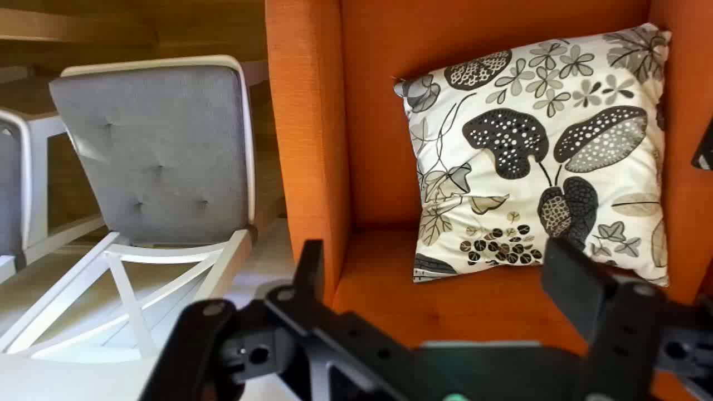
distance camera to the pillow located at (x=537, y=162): 69.4 centimeters.
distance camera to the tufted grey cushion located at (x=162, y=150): 91.1 centimeters.
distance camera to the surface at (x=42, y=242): 96.1 centimeters.
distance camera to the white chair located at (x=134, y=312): 80.8 centimeters.
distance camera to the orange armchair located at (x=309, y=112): 64.7 centimeters.
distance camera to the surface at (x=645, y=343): 8.8 centimeters.
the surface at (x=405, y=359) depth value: 8.3 centimeters.
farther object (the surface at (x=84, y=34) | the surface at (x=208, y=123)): The surface at (x=84, y=34).
